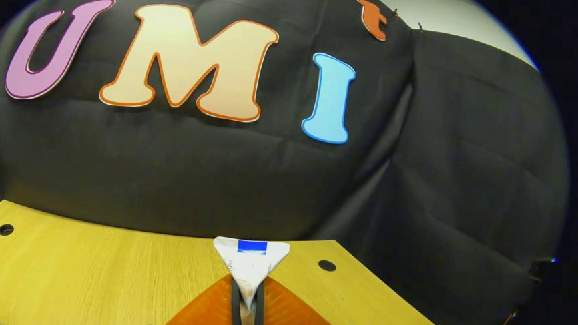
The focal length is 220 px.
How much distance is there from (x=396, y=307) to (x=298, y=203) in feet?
1.566

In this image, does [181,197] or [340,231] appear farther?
[340,231]

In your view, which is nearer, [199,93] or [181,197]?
[199,93]

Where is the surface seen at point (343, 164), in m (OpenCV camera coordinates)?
(0.172, 0.004, 0.659)

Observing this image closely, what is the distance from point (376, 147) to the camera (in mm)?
718

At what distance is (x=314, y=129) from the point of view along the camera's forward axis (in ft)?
1.847

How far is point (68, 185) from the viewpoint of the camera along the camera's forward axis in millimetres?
287

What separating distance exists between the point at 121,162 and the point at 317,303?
56.7 centimetres

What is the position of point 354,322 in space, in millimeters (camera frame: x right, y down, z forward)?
(172, 391, 332)

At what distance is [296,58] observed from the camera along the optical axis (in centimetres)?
48.6

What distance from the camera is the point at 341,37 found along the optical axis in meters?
0.553

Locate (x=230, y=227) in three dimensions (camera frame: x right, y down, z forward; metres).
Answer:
(-0.155, 0.198, 0.535)

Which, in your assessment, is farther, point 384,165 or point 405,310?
point 384,165

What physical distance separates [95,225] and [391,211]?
952 mm

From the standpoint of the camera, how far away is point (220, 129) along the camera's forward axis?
1.463 feet

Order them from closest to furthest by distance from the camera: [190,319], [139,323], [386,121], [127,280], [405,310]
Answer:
[190,319], [139,323], [127,280], [405,310], [386,121]

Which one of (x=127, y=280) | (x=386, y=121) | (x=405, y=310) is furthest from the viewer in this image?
(x=386, y=121)

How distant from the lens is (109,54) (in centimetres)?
26.4

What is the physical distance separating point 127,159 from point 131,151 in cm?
2.4

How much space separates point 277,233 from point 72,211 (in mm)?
602

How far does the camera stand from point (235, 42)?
0.403 metres

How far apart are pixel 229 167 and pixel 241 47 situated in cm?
32.2

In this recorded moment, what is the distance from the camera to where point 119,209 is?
37.6cm
